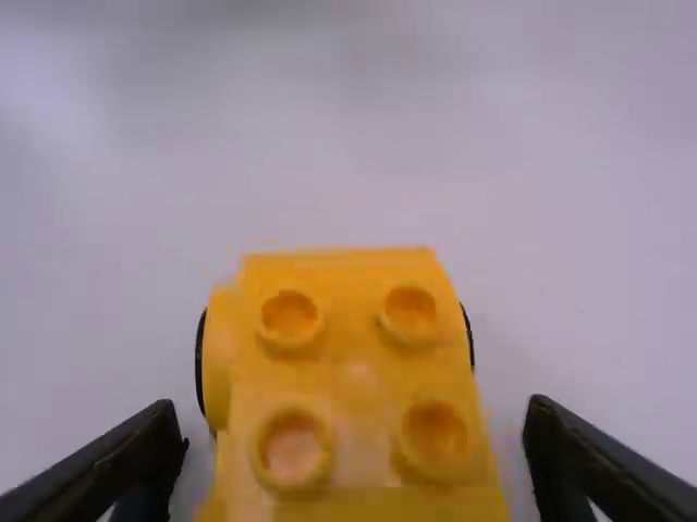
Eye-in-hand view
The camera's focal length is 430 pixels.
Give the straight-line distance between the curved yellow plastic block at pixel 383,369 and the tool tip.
25 millimeters.
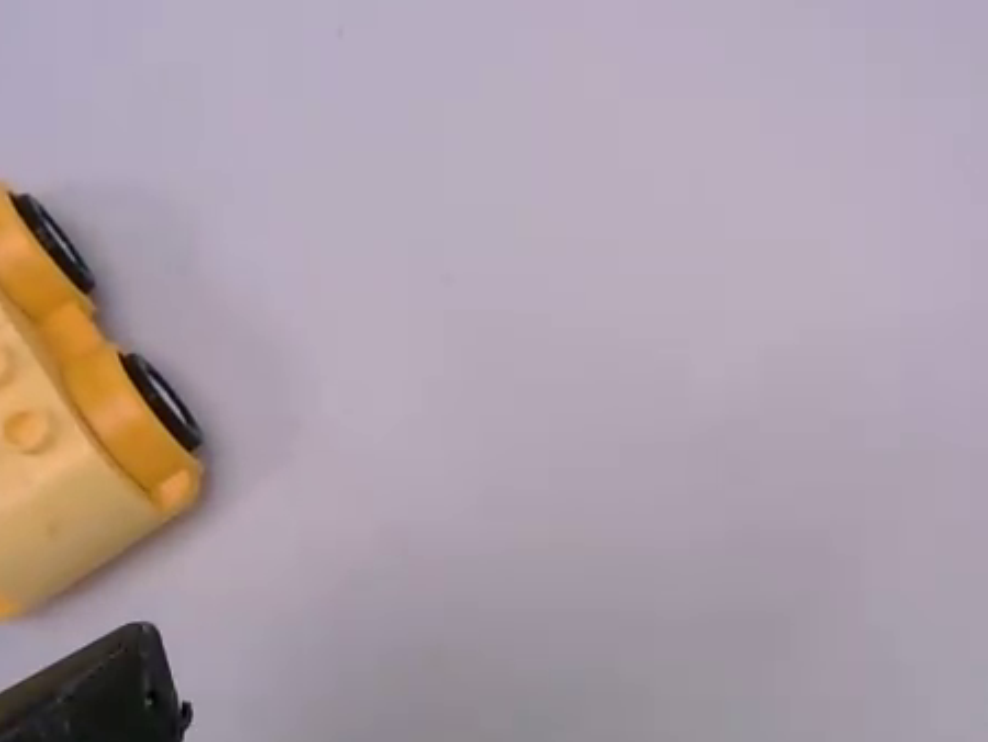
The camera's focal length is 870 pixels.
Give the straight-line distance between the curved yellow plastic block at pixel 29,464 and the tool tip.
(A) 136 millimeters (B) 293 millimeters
A
